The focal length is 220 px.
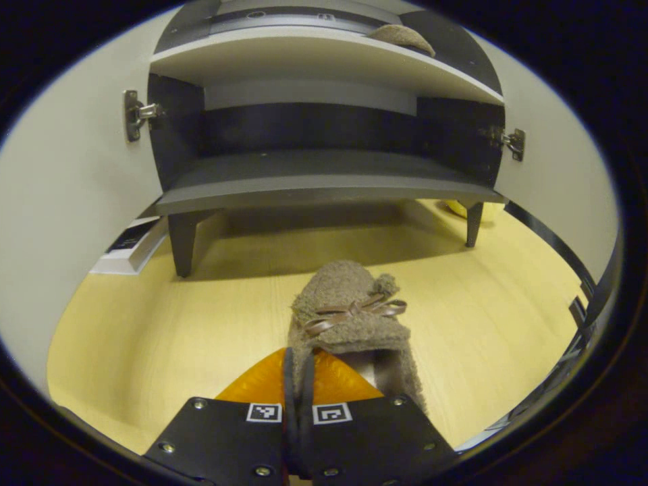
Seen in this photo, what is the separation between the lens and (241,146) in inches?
14.40

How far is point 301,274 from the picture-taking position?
27.1 cm

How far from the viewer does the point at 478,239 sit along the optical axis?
0.364m

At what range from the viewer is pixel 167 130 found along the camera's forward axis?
0.176 meters

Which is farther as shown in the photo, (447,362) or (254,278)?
(254,278)

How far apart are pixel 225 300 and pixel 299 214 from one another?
0.236 m

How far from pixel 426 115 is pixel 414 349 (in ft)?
1.663

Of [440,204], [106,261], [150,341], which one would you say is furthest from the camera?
[440,204]

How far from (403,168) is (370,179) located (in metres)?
0.106

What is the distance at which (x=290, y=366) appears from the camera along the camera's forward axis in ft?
0.342

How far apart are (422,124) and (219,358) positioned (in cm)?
58.9

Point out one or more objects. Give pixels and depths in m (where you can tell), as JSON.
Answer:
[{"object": "shelf shoe", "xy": [401, 38]}, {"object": "fuzzy brown bow-trimmed slipper", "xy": [352, 318]}, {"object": "pale wooden floor", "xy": [163, 324], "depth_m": 0.181}]

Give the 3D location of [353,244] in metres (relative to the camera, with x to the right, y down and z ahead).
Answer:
(0.045, 0.003, 0.329)

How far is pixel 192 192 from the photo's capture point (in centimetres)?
18.9

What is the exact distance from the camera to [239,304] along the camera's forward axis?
223 mm

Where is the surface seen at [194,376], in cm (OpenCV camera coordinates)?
(-11.6, 14.5, 13.9)

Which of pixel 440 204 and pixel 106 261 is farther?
pixel 440 204

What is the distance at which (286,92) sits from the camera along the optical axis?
313 mm
